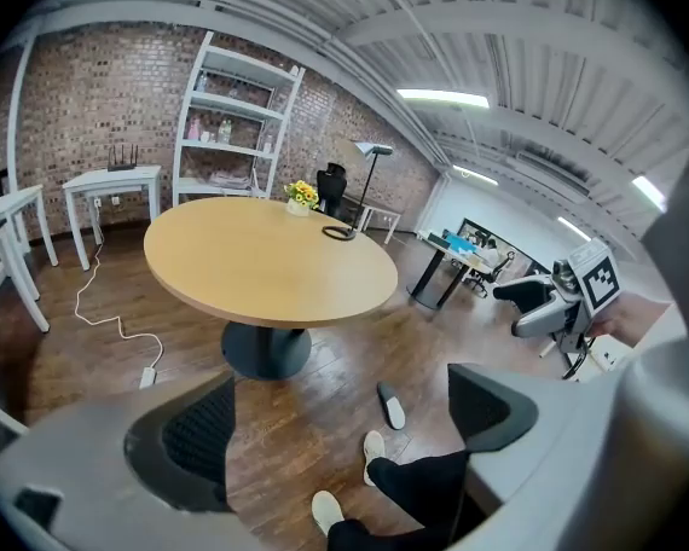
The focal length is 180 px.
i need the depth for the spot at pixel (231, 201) Its depth is about 3.0 feet.
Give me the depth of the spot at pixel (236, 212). 2.6 feet from the camera.
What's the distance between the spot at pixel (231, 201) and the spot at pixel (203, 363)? Around 3.2 feet.
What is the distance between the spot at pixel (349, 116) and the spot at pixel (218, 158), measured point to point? roughly 8.1 feet
